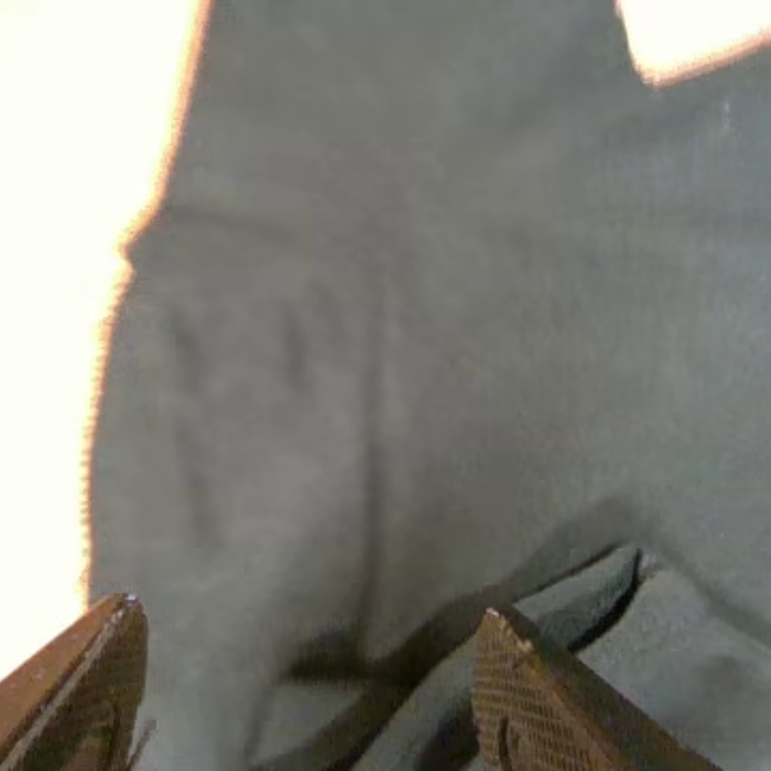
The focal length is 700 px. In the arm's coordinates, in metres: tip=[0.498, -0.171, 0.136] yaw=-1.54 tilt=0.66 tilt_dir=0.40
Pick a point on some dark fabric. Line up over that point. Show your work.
Dark fabric: pixel (557, 313)
Spot straight below the gripper: (427, 556)
Gap right in the picture ~ 0.043 m
Gap up in the picture ~ 0.078 m
Picture right, in the arm's axes = (cos(yaw), sin(yaw)) = (cos(-1.54), sin(-1.54)) = (0.031, -1.000)
Picture up, in the arm's axes = (-sin(yaw), cos(yaw)) = (1.000, 0.031)
Move = gap right * picture right + gap up * picture up = 0.043 * (0.031, -1.000) + 0.078 * (1.000, 0.031) = (0.079, -0.041) m
Goal = tip + move = (0.498, -0.171) + (0.079, -0.041) = (0.577, -0.212) m
Length of the move = sqrt(0.079**2 + (-0.041)**2) = 0.089 m
Lined up already (within 0.02 m)? 0.089 >= 0.02, so no
